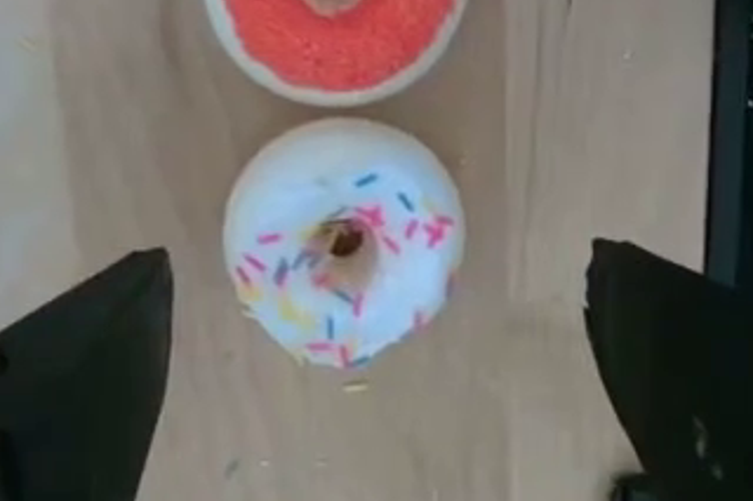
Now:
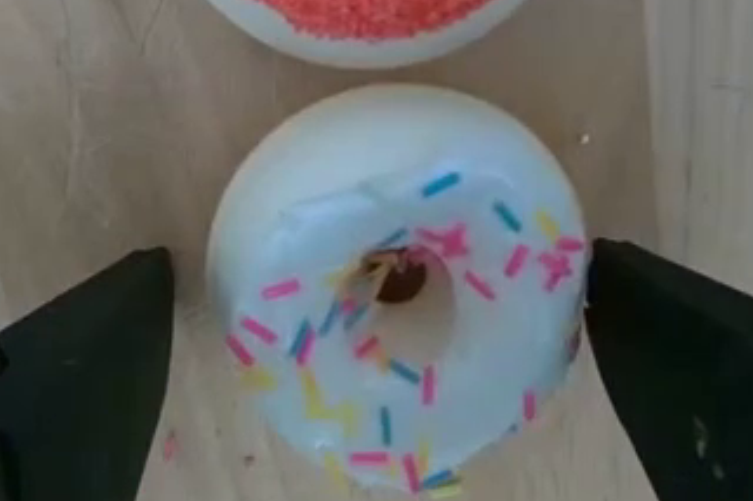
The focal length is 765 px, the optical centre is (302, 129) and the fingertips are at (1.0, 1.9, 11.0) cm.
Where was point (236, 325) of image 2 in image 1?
[241, 259]
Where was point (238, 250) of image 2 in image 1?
[244, 214]
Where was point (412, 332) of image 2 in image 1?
[351, 272]
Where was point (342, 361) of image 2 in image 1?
[306, 287]
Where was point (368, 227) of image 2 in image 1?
[322, 204]
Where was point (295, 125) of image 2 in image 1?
[280, 142]
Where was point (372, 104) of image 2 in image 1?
[327, 132]
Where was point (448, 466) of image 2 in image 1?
[367, 354]
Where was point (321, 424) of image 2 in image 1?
[290, 324]
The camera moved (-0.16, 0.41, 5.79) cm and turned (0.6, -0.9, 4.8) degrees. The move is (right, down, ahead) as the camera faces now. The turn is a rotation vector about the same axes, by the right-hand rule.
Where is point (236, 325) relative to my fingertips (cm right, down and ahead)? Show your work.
Match in image 1: (241, 259)
Lens distortion: small
Corrected for the turn = (241, 259) rotated by (-0.6, 0.9, -4.8) degrees = (264, 271)
Shift in y = 271 - 325 = -54 px
Pixels from centre = 271 - 129 = 142 px
Depth = (focal length × move down - pixels from centre × move ahead) / shift = (765 × 0.41 - 142 × 5.79) / (-54) = (313.65 - 822.18) / (-54) = -508.53 / (-54) = 9.4 cm
Right of the camera = (x - centre x) × depth / focal length = (236 - 302) × 9.4 / 765 = -0.8 cm
Down from the camera = (y - centre y) × depth / focal length = (325 - 129) × 9.4 / 765 = 2.4 cm
Offset = (right, down, depth) - fingertips = (-0.8, 2.4, 9.4) - (1.0, 1.9, 11.0) = (-1.8, 0.5, -1.6) cm
Would closing now pinch that exact spot? yes
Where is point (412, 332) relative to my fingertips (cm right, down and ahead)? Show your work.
Match in image 1: (351, 272)
Lens distortion: small
Corrected for the turn = (351, 272) rotated by (-0.6, 0.9, -4.8) degrees = (375, 275)
Shift in y = 275 - 332 = -57 px
Pixels from centre = 275 - 129 = 146 px
Depth = (focal length × move down - pixels from centre × move ahead) / shift = (765 × 0.41 - 146 × 5.79) / (-57) = (313.65 - 845.34) / (-57) = -531.69 / (-57) = 9.3 cm
Right of the camera = (x - centre x) × depth / focal length = (412 - 302) × 9.3 / 765 = 1.3 cm
Down from the camera = (y - centre y) × depth / focal length = (332 - 129) × 9.3 / 765 = 2.5 cm
Offset = (right, down, depth) - fingertips = (1.3, 2.5, 9.3) - (1.0, 1.9, 11.0) = (0.3, 0.6, -1.7) cm
Would closing now pinch that exact spot? yes
